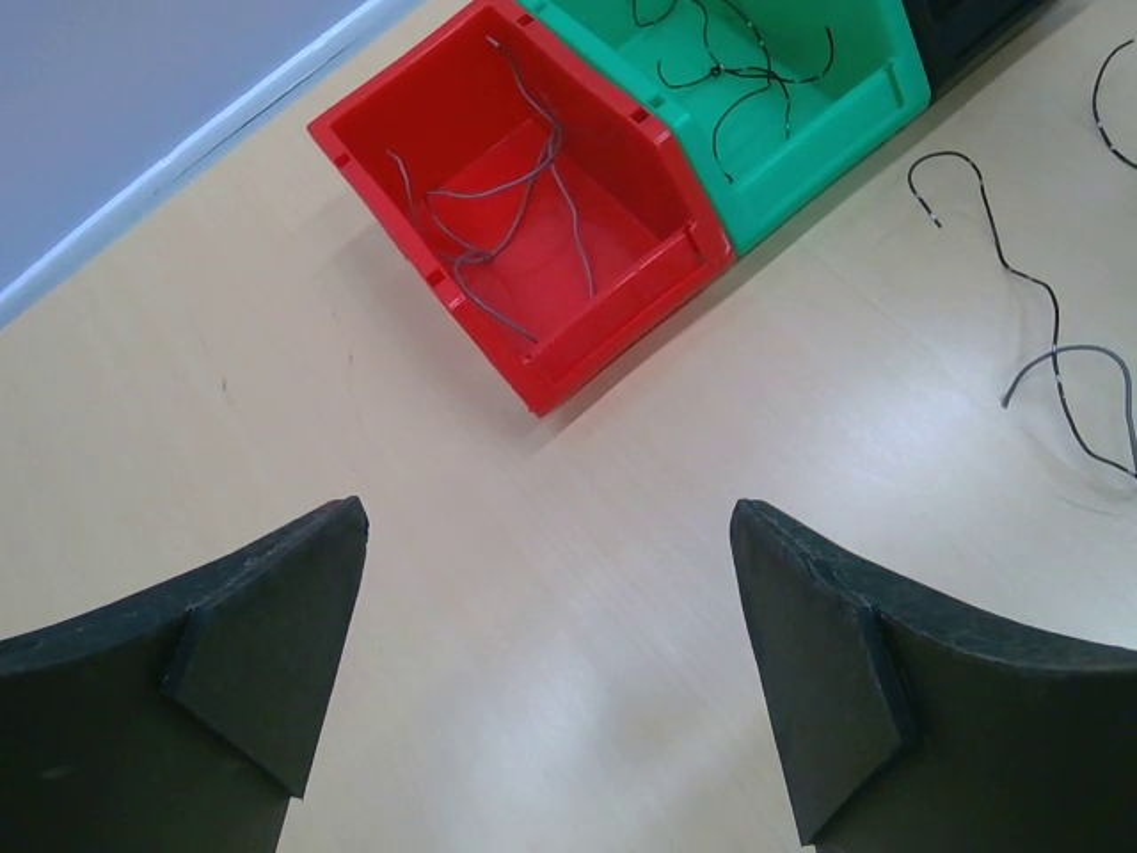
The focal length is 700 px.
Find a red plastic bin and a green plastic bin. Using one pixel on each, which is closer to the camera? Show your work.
Red plastic bin: pixel (448, 107), depth ≈ 36.7 cm
Green plastic bin: pixel (874, 89), depth ≈ 31.6 cm
Comparison: 31.6 < 36.7
Closer: green plastic bin
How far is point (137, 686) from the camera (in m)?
0.073
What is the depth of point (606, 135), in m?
0.329
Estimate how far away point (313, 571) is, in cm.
12.2
